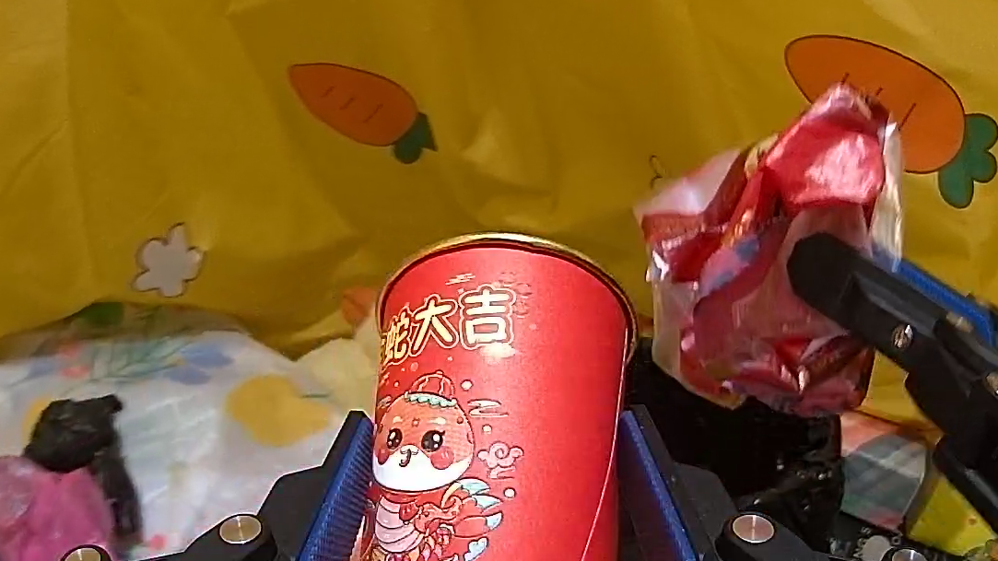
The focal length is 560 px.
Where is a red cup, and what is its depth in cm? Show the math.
Location: (506, 335)
Opposite edges: (375, 436), (614, 454)
Apparent span = sqrt((614 - 375)^2 + (454 - 436)^2) = 240 px
Real span ≈ 4.8 cm
Depth = focal length * real span / apparent span = 560 * 4.8 / 240 = 11.2 cm
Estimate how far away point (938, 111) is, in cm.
26.5
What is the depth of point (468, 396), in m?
0.104
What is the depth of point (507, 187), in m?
0.526
